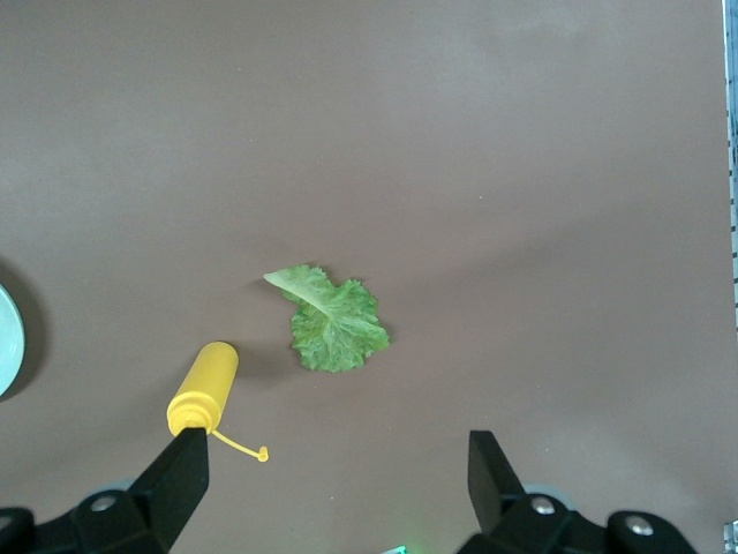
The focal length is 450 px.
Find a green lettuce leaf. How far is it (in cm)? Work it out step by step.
Position in the image: (337, 329)
Endpoints: (291, 329), (372, 296)
Apparent span = √((372 - 291)² + (329 - 296)²) = 87 px
Actual span ≈ 10.6 cm
Distance = focal length · actual span / apparent span = 450 · 10.6 / 87 = 54.8 cm
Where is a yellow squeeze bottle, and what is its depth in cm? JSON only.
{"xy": [198, 403], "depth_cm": 40.2}
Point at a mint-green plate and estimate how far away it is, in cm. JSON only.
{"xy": [12, 326], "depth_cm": 48.1}
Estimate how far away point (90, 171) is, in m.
0.471
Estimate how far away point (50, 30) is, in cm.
43.7
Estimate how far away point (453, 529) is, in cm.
66.3
